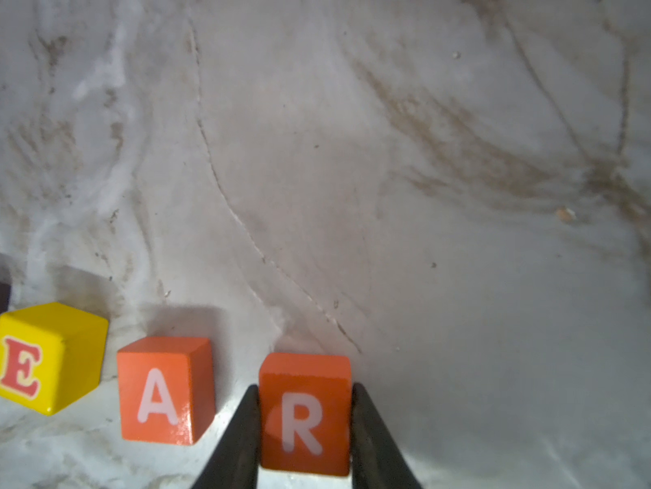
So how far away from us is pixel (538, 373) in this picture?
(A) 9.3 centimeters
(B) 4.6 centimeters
A
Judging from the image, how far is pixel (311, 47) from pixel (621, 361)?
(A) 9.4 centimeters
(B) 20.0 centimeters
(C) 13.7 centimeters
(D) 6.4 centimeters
C
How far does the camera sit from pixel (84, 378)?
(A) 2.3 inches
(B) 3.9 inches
B
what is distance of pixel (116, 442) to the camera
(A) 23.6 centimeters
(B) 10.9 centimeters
B
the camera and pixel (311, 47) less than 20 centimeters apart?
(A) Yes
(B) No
A
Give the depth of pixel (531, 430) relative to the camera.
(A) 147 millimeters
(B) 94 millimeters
B
